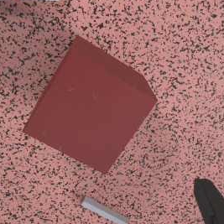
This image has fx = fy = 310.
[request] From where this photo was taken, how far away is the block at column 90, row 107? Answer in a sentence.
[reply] Along the camera's viewing axis, the block at column 90, row 107 is 182 mm out.
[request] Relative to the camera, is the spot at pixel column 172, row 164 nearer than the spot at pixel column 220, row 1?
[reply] nope
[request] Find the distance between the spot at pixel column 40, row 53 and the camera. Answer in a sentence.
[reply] From the look of it, the spot at pixel column 40, row 53 is 227 mm from the camera.
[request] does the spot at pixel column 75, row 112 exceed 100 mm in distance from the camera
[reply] yep
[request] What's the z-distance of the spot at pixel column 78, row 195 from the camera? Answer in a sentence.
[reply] The distance between the lens and the spot at pixel column 78, row 195 is 274 mm.
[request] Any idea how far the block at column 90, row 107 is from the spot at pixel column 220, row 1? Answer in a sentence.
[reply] Taking depth into account, the block at column 90, row 107 and the spot at pixel column 220, row 1 are 126 mm apart.
